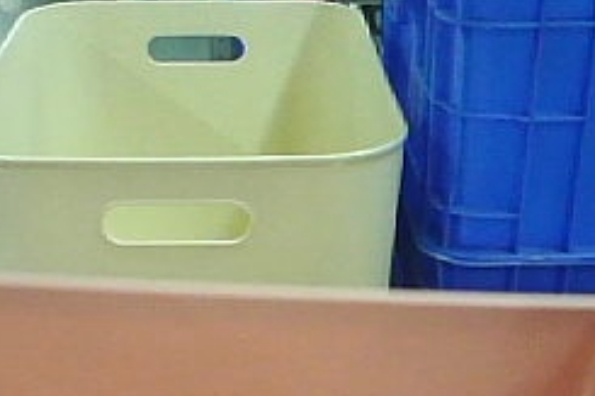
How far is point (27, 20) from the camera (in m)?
0.90
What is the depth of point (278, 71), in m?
0.95
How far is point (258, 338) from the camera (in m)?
0.51
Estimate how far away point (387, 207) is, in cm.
64.3
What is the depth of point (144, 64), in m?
0.94
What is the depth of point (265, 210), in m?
0.62
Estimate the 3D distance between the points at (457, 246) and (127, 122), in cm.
38.9
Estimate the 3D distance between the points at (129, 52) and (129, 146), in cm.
7.6
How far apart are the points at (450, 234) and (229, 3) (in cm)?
35.8
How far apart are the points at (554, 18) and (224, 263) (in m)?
0.21
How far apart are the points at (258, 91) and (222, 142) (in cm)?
5.1
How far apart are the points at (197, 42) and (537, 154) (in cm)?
38.7
